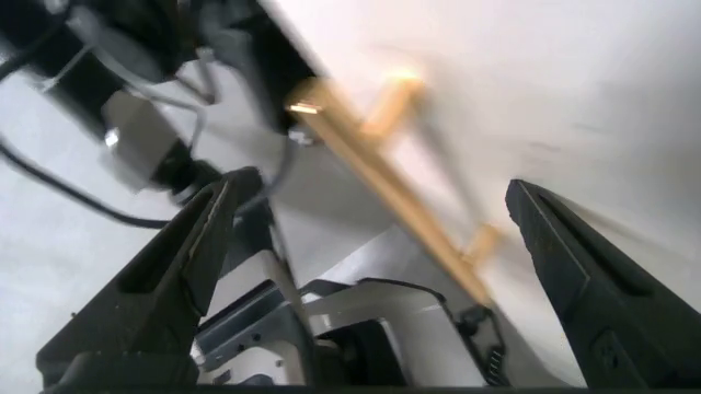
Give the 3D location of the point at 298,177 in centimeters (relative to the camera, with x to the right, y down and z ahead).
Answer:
(-11.8, -4.1, 81.9)

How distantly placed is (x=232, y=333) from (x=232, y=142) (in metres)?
0.41

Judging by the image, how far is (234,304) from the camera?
1.419ft

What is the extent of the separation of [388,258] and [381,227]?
0.10 m

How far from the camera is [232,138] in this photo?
2.364 feet

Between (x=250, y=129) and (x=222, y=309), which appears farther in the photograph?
(x=250, y=129)

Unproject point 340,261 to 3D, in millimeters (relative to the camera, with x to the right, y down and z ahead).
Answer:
(-29, 185, 1020)

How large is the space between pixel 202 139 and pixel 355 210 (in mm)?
404

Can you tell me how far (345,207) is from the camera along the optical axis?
91.2cm

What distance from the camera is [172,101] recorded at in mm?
662

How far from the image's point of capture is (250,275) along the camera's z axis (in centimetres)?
45.0

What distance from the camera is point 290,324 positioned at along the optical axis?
0.43m

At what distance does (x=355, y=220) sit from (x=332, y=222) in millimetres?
62

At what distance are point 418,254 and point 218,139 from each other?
52.6 cm

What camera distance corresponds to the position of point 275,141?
756mm

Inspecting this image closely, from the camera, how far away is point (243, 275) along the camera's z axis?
45.3 cm

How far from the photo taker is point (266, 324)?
43.2 cm

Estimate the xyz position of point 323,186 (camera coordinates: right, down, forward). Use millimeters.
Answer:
(-63, -22, 850)

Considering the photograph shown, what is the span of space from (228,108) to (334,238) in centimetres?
44.6
